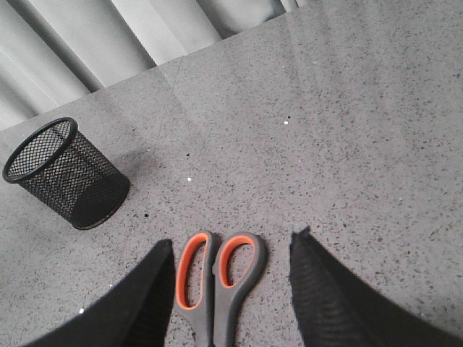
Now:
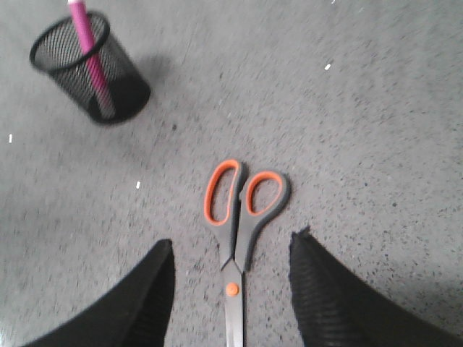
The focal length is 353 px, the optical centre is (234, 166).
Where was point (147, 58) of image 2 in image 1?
[120, 156]
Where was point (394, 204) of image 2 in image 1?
[379, 239]
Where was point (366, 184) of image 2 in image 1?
[345, 225]
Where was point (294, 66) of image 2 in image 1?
[255, 129]
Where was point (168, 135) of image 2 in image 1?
[141, 224]
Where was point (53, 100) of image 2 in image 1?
[35, 217]
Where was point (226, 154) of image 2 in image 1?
[198, 229]
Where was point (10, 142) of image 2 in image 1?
out of view
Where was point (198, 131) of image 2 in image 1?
[169, 212]
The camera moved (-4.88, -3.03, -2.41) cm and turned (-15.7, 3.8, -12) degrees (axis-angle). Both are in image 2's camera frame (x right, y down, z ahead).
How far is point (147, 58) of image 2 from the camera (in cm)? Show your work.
In image 1: (120, 156)
Lens distortion: small
With the camera's turn undone = (120, 156) rotated by (15.7, -3.8, 12) degrees = (102, 26)
Parallax in x = 102 - 147 = -45 px
Pixels from centre = 102 - 234 = -132 px
Depth = (focal length * move right - pixels from centre * move ahead) / parallax = (353 * (-4.88) - (-132) * (-2.41)) / (-45) = (-1722.64 - 318.12) / (-45) = -2040.76 / (-45) = 45.4 cm
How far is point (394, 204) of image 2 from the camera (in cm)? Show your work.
In image 1: (379, 239)
Lens distortion: small
With the camera's turn undone = (379, 239) rotated by (15.7, -3.8, 12) degrees = (341, 166)
Parallax in x = 341 - 394 = -53 px
Pixels from centre = 341 - 234 = 107 px
Depth = (focal length * move right - pixels from centre * move ahead) / parallax = (353 * (-4.88) - 107 * (-2.41)) / (-53) = (-1722.64 - (-257.87)) / (-53) = -1464.77 / (-53) = 27.6 cm
